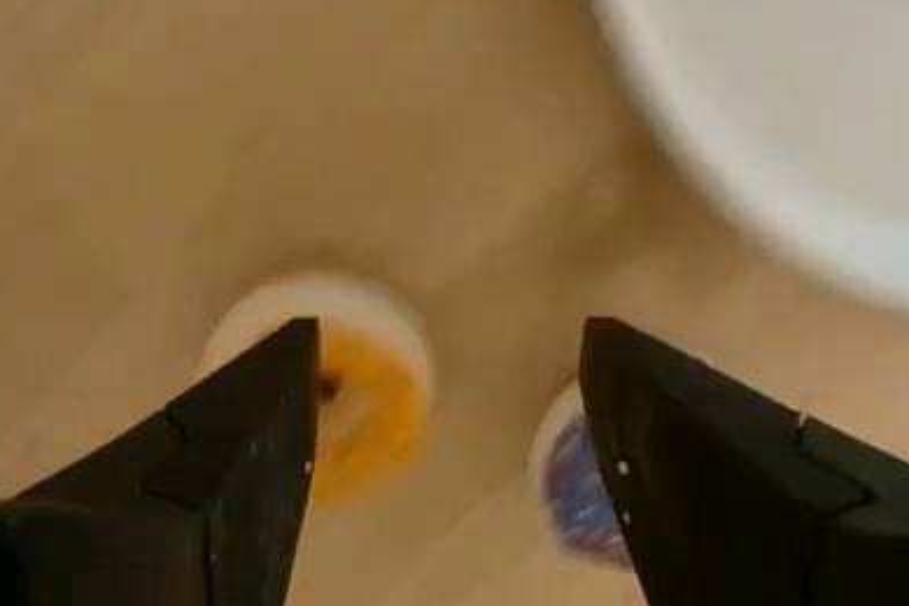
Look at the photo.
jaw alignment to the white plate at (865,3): 9.1 cm right, 4.5 cm up
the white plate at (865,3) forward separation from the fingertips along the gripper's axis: 5.9 cm
